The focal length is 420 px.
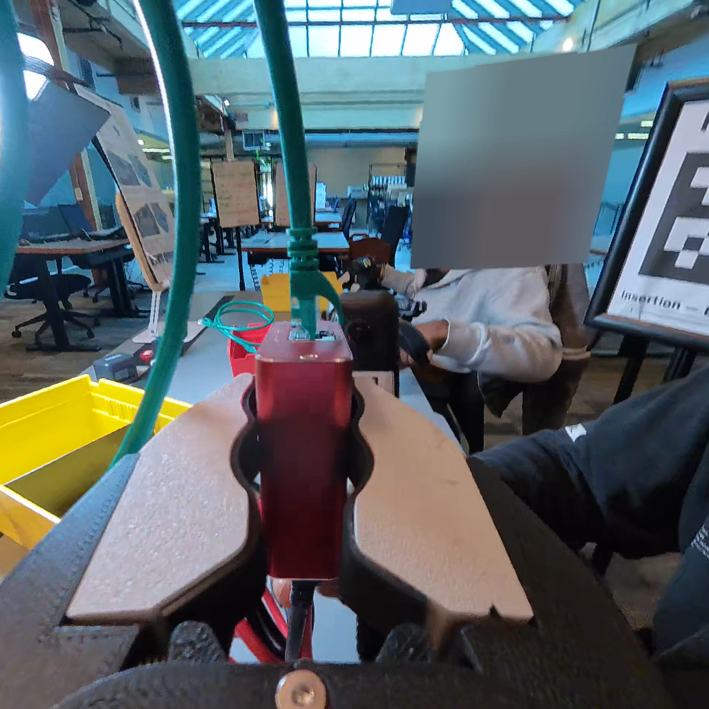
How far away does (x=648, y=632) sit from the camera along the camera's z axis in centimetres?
35.4

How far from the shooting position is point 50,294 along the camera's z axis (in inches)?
117.63

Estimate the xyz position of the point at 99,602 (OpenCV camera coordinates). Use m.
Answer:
(-0.039, 0.038, 0.054)

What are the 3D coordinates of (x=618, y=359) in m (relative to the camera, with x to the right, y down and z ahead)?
(1.842, 0.091, 3.304)

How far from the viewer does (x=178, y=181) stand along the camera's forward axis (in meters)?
0.096

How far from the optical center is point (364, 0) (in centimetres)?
563.4

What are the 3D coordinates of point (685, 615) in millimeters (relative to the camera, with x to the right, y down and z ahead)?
(227, 186, 301)

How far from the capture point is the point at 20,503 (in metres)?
0.314

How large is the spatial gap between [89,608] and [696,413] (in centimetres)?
42.6

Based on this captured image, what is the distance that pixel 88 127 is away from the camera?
1.832ft

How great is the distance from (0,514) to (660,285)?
2.850 feet

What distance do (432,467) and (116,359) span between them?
0.882 metres

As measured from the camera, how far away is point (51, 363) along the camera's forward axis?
2.760 m

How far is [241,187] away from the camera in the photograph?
7.984 ft

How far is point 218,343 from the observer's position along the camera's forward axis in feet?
3.674
